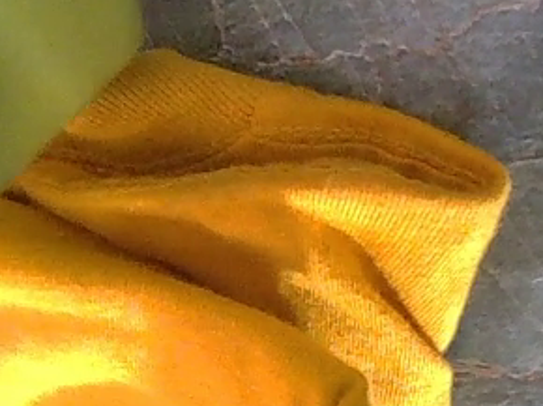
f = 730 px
- What's the depth to the orange t-shirt at pixel [122, 377], in centimeters? Format: JSON
- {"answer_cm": 13}
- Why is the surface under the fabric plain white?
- It isn't plain white; it is grey with reddish-brown veins.
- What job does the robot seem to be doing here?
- It seems to be handling a piece of clothing or cloth, perhaps to pick it up or fold it.
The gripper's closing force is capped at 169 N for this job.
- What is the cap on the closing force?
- The closing force is capped at 169 N.
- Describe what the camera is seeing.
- A crumpled yellow-orange piece of knitted fabric with ribbed parts lies on a grey, stone-like surface with reddish-brown veins. A smooth, blurry green shape covers the upper left corner, and it may be part of the gripper.
